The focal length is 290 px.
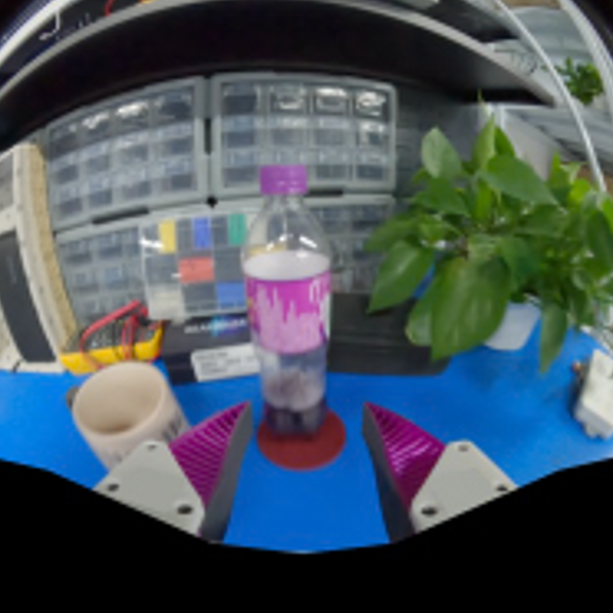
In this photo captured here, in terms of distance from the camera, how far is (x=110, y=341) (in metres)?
0.329

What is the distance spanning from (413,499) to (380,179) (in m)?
0.436

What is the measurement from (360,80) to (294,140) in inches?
5.71

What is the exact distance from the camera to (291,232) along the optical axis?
0.167 meters

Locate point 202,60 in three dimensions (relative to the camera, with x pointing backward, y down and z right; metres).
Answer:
(-0.330, -0.419, -0.179)

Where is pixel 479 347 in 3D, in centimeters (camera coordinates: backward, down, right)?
(-37.8, 6.5, 26.2)

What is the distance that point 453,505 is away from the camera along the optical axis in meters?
0.061

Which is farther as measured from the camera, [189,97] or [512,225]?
[189,97]

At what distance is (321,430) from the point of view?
271 millimetres

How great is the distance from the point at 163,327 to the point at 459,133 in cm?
78.3

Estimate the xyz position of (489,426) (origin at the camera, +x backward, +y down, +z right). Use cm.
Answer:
(-25.0, 13.6, 20.2)

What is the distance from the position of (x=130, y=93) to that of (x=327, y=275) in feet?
1.233

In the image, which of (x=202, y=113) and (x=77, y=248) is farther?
(x=77, y=248)

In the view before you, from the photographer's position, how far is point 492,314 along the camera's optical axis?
211 millimetres

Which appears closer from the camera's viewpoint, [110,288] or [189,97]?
[189,97]

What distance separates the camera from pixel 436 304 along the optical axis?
0.254 m

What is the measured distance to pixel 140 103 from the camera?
0.265 meters

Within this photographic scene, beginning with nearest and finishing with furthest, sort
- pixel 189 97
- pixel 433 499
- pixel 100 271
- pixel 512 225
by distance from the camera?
1. pixel 433 499
2. pixel 512 225
3. pixel 189 97
4. pixel 100 271

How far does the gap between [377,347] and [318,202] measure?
0.227 meters

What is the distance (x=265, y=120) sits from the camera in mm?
328

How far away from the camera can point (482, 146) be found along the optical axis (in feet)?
0.852

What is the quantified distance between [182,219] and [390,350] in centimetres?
29.8

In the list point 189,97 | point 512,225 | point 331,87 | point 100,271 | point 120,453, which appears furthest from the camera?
point 100,271
